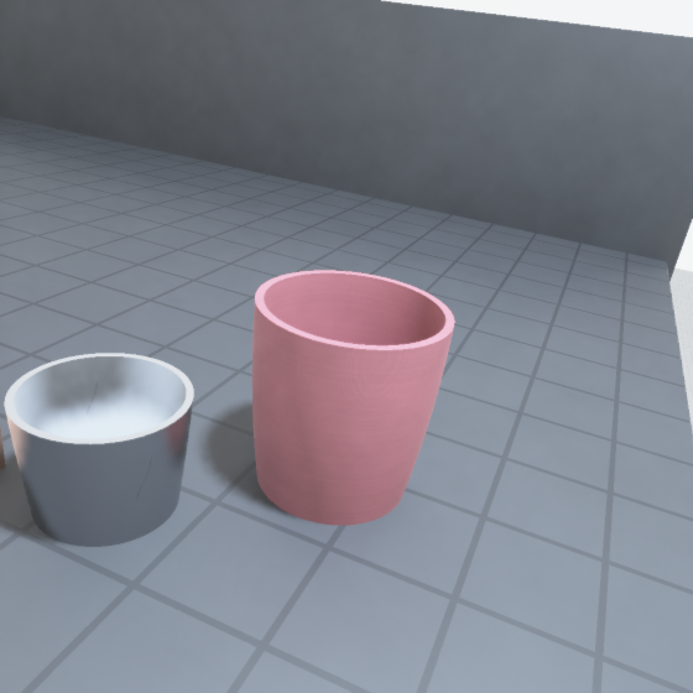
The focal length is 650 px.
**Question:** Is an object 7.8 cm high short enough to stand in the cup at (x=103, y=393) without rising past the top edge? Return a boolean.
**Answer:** False

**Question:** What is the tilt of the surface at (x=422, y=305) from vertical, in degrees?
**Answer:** 1

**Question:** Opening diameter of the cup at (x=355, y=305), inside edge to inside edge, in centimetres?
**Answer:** 8.1

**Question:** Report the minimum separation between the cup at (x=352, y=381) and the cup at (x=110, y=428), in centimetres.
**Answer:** 2.6

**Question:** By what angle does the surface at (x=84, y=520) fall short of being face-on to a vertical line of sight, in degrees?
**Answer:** 84

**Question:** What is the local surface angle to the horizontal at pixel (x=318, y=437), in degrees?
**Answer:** 86

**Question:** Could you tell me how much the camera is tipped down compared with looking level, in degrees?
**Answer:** 25

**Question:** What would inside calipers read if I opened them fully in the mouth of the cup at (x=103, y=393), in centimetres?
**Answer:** 6.6

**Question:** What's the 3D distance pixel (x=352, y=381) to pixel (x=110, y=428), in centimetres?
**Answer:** 13.0

